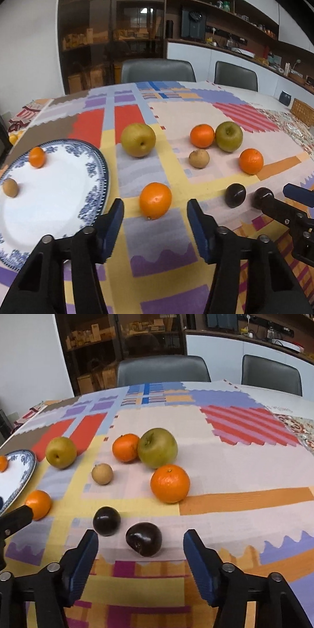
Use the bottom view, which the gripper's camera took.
Tell me the distance from the camera to the yellow-brown pear at pixel (x=61, y=452). Use cm.
=> 22.3
Distance between the surface at (x=250, y=374) and the orange at pixel (x=126, y=447) please
Use cm.
=> 83.5
Identify the one closer to the camera: the surface at (x=11, y=428) or the orange at pixel (x=126, y=447).
=> orange at pixel (x=126, y=447)
Tell me the distance from the viewpoint to the surface at (x=71, y=616). Use cm.
=> 9.5
what is distance between the small tan fruit at pixel (x=102, y=474) and the surface at (x=71, y=616)
Use cm.
=> 15.6
Depth reading at the small tan fruit at pixel (x=102, y=474), in cm?
=> 20.1
At what distance from the camera does the surface at (x=64, y=396) appear, in cm?
=> 145.4
